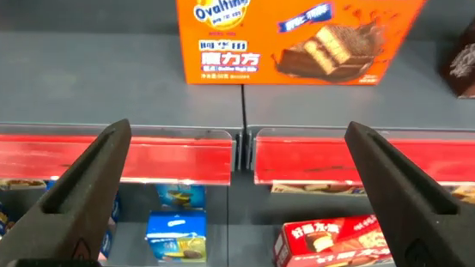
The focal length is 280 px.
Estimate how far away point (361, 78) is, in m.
0.254
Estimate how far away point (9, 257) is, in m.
0.063
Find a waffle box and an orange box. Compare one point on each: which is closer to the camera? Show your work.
Waffle box: pixel (327, 245), depth ≈ 47.0 cm
Orange box: pixel (270, 33), depth ≈ 22.3 cm
Comparison: 22.3 < 47.0
Answer: orange box
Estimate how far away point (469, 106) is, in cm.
24.5
